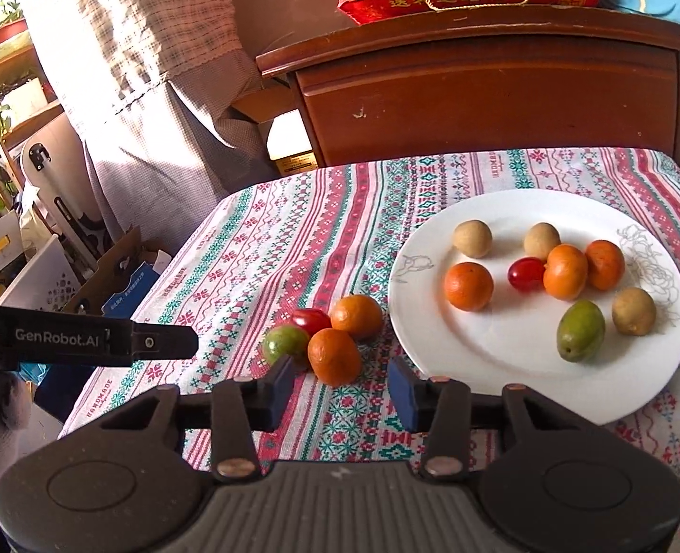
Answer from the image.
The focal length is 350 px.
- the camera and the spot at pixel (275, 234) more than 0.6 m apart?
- no
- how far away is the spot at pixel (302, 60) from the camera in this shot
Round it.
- approx. 0.32 m
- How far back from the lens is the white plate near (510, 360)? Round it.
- approx. 0.17 m
